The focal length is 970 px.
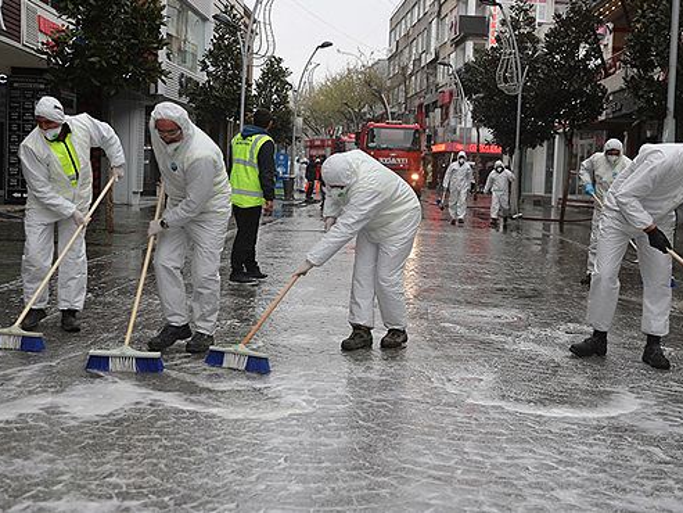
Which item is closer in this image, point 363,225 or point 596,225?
point 363,225

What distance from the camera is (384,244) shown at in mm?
7039

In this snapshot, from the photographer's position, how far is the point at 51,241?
728 centimetres

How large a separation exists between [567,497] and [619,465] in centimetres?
60

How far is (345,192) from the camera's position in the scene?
684 centimetres

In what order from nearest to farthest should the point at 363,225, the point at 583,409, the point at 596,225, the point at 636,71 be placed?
the point at 583,409 < the point at 363,225 < the point at 596,225 < the point at 636,71

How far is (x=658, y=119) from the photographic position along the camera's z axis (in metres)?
20.1

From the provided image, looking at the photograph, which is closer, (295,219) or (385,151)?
(295,219)

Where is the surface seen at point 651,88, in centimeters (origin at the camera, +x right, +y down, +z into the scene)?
(627, -340, 1946)

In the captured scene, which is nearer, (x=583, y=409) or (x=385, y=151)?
(x=583, y=409)

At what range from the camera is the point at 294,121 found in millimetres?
46535

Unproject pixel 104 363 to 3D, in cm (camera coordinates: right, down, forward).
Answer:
(-144, 65, 591)

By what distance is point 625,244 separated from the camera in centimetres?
709

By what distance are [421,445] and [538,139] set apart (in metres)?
28.1

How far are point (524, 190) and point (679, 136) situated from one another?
29041 mm

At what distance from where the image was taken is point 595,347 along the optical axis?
7.17 metres

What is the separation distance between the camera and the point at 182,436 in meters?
4.67

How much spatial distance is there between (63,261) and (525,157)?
47.6 m

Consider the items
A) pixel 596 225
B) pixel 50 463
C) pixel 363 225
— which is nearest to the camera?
pixel 50 463

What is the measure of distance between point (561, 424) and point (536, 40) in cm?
2954

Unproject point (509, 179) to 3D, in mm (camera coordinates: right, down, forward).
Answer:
(4312, -1978, 24850)

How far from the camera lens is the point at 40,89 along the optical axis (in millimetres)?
21750

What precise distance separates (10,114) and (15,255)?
1094 centimetres
